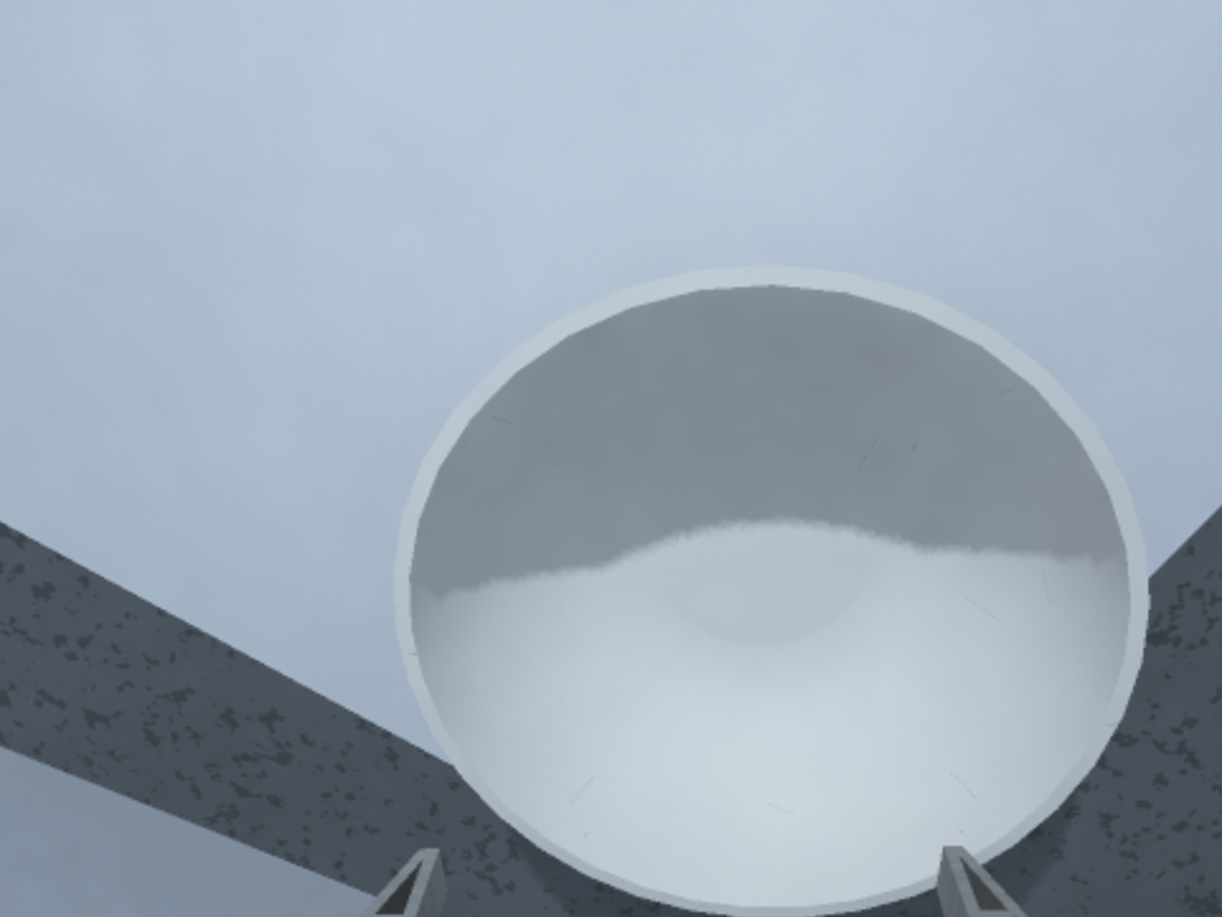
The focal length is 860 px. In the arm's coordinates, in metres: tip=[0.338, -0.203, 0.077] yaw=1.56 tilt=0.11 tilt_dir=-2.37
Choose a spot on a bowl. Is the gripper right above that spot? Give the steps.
Bowl: at (771, 590)
Where the gripper would land: (718, 580)
Gap right in the picture ≈ 0.012 m
Gap up in the picture ≈ -0.002 m
Picture right, in the arm's axes = (cos(yaw), sin(yaw)) = (cos(1.56), sin(1.56)) = (0.011, 1.000)
Picture up, in the arm's axes = (-sin(yaw), cos(yaw)) = (-1.000, 0.011)
Move = gap right × picture right + gap up × picture up = 0.012 × (0.011, 1.000) + (-0.002) × (-1.000, 0.011) = (0.002, 0.012) m
Target = tip + move = (0.338, -0.203) + (0.002, 0.012) = (0.340, -0.191) m
Distance to move = √(0.002² + 0.012²) = 0.012 m
Lined up (within 0.02 m)? 0.012 < 0.02, so yes
